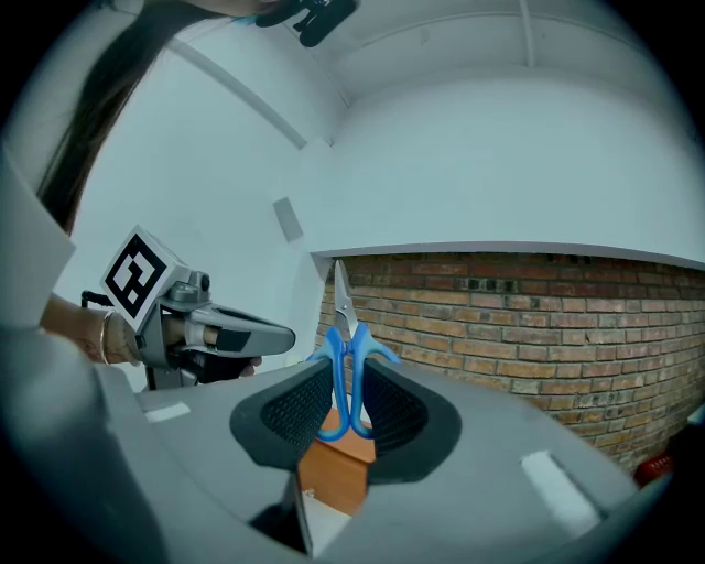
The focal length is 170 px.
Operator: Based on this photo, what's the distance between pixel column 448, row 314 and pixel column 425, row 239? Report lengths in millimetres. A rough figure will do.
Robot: Approx. 296 millimeters
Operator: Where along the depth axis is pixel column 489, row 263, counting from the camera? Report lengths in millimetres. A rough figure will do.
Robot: Approx. 529 millimeters
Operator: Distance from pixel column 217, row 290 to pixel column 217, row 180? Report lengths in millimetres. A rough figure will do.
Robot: Approx. 520 millimeters
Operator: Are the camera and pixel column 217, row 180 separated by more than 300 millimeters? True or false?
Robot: True
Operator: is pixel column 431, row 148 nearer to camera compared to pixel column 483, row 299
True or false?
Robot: False
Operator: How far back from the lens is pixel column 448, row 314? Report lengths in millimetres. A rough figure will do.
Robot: Approx. 570 millimeters
